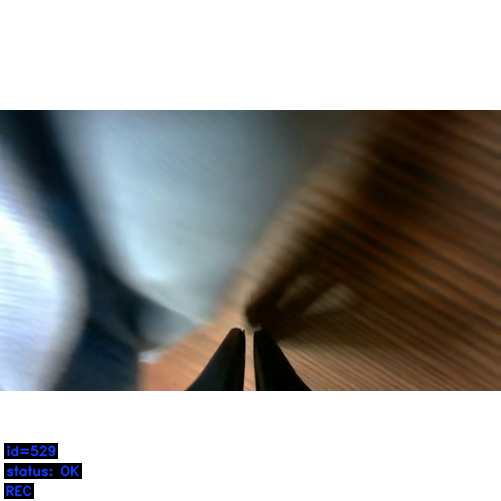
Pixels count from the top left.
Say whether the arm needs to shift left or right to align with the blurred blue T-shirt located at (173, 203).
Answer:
left
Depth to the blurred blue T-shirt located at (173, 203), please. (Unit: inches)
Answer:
3.1
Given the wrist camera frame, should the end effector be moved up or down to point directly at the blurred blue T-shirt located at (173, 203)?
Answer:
up
